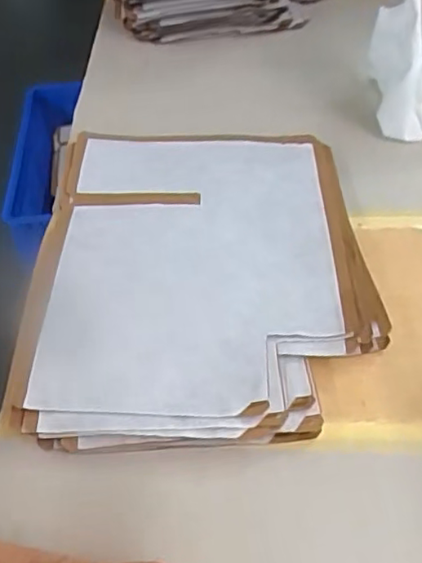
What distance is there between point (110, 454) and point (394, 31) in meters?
0.40

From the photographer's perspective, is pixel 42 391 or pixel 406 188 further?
pixel 406 188

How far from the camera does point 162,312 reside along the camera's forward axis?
366 mm

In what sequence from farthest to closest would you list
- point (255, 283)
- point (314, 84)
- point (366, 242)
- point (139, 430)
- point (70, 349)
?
1. point (314, 84)
2. point (366, 242)
3. point (255, 283)
4. point (70, 349)
5. point (139, 430)

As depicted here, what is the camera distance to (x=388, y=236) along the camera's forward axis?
43.2 centimetres

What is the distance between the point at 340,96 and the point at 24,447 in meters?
0.41

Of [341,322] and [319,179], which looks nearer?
[341,322]

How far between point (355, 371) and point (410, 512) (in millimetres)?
84

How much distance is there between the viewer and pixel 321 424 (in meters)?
0.33

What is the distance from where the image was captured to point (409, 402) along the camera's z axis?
347mm

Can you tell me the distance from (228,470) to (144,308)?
0.362ft

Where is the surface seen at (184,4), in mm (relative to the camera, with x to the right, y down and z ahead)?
(-27, -267, 574)

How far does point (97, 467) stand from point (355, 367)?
16.1 cm

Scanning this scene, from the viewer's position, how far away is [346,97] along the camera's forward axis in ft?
1.79

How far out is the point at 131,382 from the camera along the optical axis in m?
0.33

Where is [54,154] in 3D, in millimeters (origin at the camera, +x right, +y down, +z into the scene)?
(-385, -310, 1429)

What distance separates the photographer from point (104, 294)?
1.228 ft

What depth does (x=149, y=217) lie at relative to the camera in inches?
16.57

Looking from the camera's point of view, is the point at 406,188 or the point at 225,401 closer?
the point at 225,401

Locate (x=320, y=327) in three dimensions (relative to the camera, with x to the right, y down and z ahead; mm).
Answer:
(64, 27, 354)

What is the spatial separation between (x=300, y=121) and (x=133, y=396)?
1.030 ft

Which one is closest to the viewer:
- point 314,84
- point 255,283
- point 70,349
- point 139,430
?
point 139,430

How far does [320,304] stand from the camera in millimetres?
363
